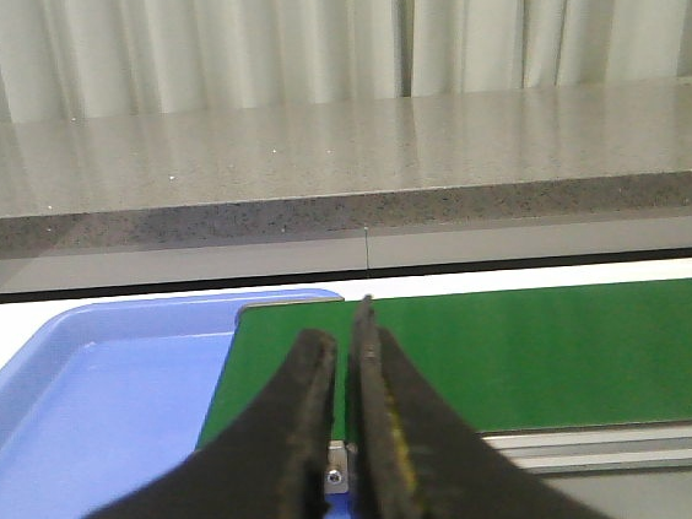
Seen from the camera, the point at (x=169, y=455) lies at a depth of 40.3 cm.
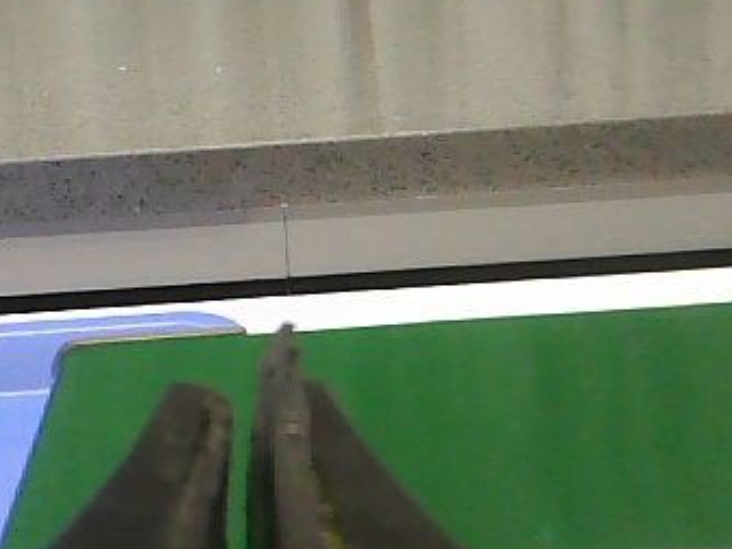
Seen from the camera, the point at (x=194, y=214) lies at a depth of 60.8 cm.
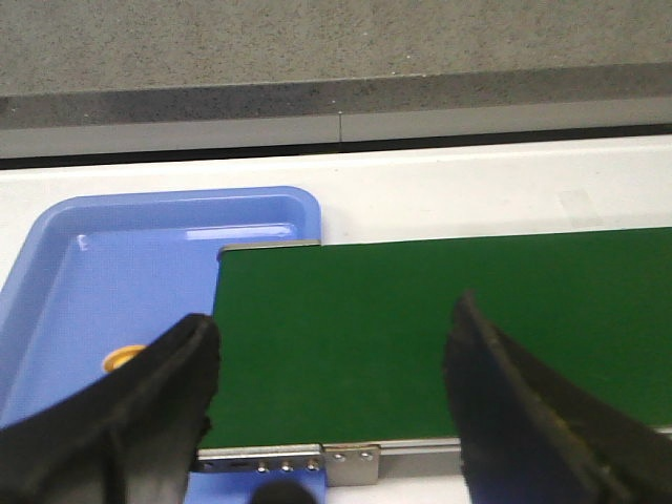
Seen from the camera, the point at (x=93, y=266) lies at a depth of 47.0 cm.
